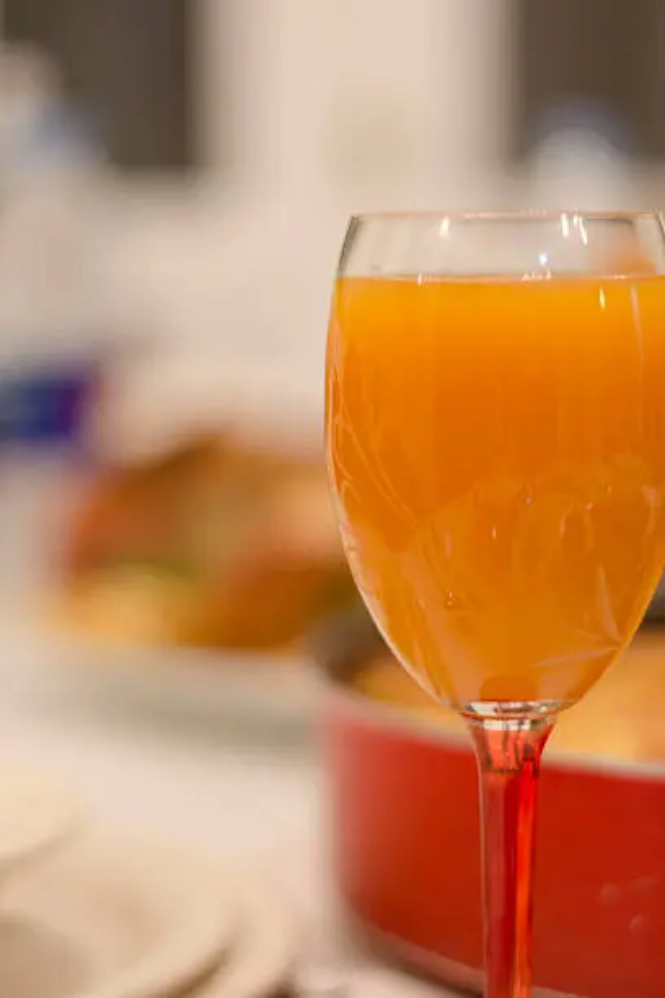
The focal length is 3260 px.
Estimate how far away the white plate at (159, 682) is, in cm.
94.4
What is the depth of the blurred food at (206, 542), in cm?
115.1
